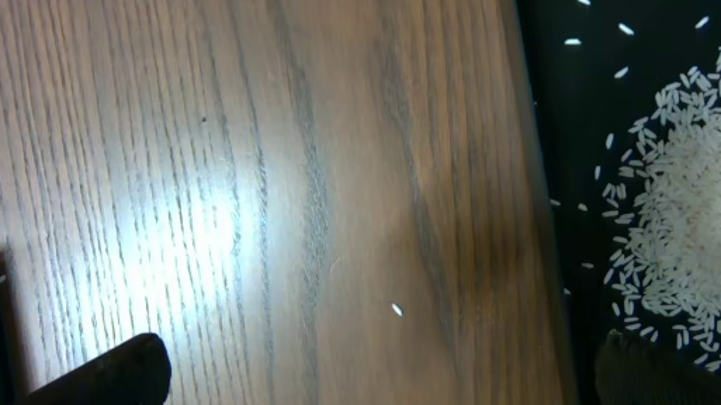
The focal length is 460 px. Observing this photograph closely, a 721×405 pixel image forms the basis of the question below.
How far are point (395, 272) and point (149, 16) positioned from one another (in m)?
0.157

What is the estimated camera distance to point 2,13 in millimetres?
208

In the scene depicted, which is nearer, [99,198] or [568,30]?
[568,30]

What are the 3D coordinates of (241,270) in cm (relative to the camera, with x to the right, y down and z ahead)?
(-5.3, 3.0, 20.8)

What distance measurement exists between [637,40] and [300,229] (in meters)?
0.167

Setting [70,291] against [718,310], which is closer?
[718,310]

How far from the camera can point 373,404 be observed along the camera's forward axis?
208mm

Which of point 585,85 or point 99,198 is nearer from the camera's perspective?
point 585,85

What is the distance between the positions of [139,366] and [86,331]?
156mm

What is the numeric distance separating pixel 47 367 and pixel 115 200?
85 millimetres

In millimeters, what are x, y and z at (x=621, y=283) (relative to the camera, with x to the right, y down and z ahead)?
(114, 35, 193)

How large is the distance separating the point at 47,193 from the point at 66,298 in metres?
0.049

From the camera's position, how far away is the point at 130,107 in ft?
0.679

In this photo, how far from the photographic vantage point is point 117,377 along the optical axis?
0.080 meters

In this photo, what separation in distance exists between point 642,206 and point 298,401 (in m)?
0.176

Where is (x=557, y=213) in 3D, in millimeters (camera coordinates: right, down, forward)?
(85, 5, 193)

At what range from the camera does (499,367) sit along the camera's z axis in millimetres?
203

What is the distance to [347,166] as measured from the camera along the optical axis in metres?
0.201

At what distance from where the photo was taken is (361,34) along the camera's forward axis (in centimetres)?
19.7

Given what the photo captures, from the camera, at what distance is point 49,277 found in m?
0.215

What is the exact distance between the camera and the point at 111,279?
0.213 metres
